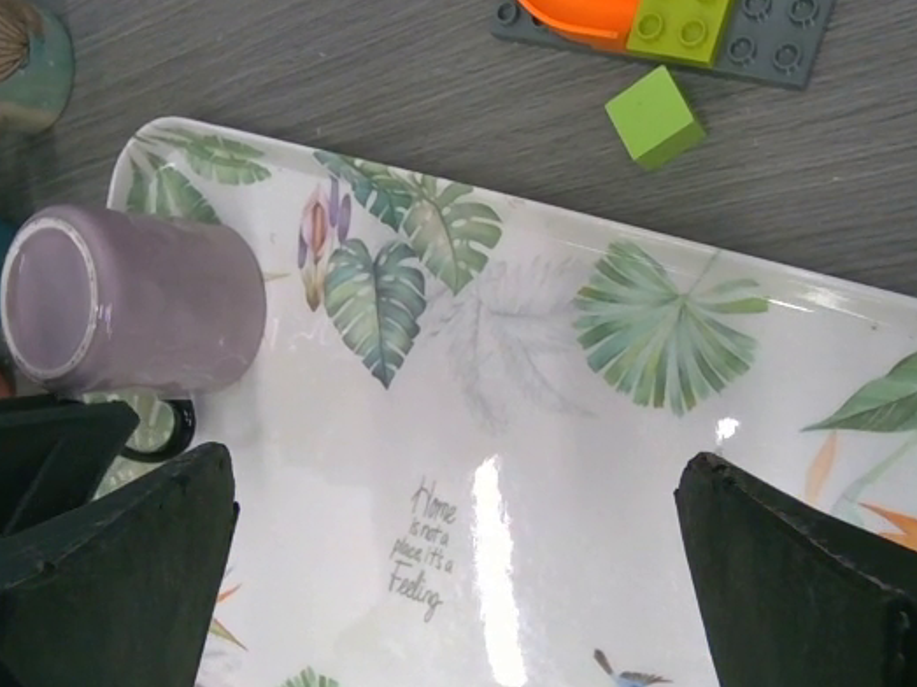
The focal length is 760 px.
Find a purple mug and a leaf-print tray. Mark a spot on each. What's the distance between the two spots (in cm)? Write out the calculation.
Purple mug: pixel (130, 290), depth ≈ 33.1 cm
Leaf-print tray: pixel (523, 349), depth ≈ 31.7 cm
Offset across the image ≈ 17.3 cm
Depth offset = 33.1 − 31.7 = 1.4 cm
Straight-line distance = √(offset across the image² + depth offset²) = √(17.3² + 1.4²) = 17.4 cm
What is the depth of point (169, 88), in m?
0.412
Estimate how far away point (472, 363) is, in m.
0.328
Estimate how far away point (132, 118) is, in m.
0.426
